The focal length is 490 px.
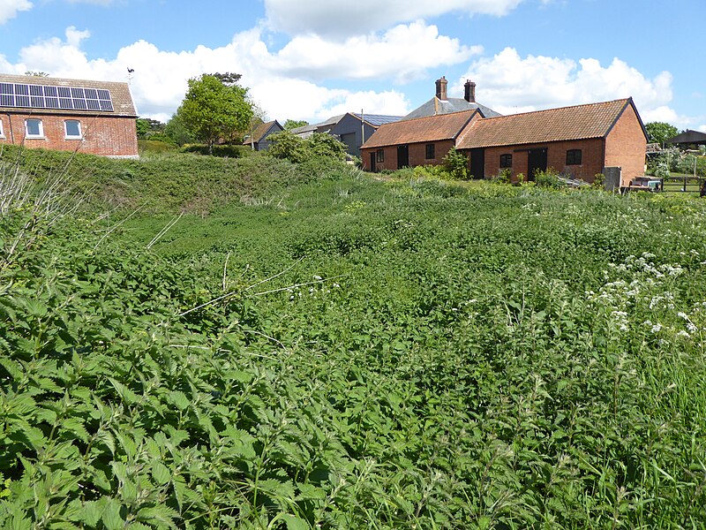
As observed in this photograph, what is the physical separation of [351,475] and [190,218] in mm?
19713

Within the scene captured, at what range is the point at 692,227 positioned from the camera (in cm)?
988

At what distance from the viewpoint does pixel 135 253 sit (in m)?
6.08

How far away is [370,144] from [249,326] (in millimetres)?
40239

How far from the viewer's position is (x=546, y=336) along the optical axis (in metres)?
4.93

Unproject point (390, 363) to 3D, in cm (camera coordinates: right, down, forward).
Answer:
(37, 98, 490)

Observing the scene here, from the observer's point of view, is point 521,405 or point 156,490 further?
point 521,405

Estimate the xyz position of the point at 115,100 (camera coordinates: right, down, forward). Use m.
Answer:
(-15.98, -11.06, 33.19)

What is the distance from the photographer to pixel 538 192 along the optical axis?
20.0 metres

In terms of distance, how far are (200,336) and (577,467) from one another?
2752 millimetres

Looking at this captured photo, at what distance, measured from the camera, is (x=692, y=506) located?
9.57 feet

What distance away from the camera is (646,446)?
3.33m

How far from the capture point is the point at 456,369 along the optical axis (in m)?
4.57

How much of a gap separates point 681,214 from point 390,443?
12531 mm

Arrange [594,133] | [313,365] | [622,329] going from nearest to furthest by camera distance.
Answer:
[313,365]
[622,329]
[594,133]

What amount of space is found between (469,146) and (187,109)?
29492 millimetres

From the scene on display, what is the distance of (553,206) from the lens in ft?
46.8

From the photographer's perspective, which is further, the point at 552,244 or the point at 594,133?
the point at 594,133

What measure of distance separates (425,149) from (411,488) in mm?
37176

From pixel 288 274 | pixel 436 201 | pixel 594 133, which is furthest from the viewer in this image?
pixel 594 133

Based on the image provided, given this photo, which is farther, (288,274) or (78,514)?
(288,274)

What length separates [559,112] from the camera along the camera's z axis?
3139 cm

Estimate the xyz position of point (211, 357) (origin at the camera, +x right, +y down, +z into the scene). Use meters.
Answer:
(-0.90, 0.59, 3.14)
